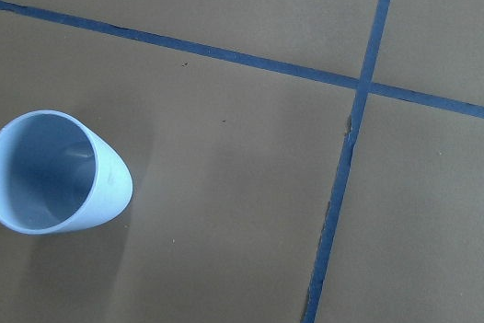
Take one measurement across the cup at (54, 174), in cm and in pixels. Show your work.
True size ≈ 7.9 cm
Edges: (48, 110), (61, 231)
Size in pixels = √((61 - 48)² + (231 - 110)²) = 122 px
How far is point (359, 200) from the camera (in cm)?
35.3
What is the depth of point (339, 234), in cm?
35.0
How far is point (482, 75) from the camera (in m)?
0.36
